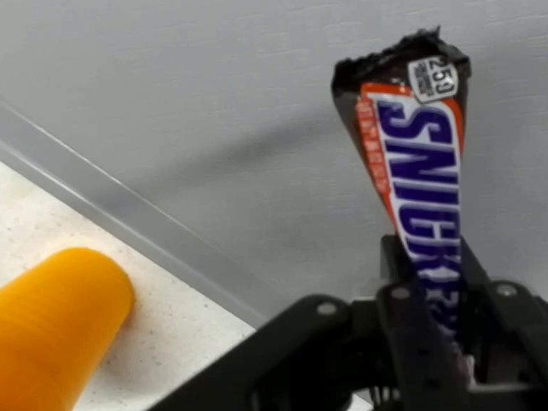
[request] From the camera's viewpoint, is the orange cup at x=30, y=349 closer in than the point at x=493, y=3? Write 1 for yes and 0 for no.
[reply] 0
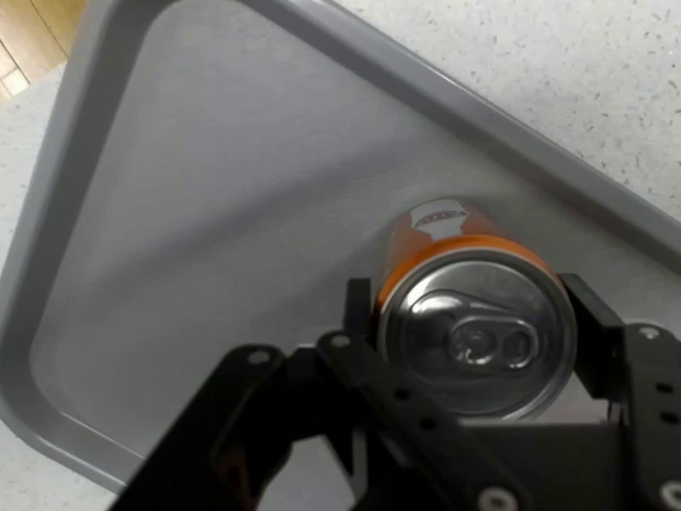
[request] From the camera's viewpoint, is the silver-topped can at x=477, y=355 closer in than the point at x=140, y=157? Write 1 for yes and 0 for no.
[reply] 1
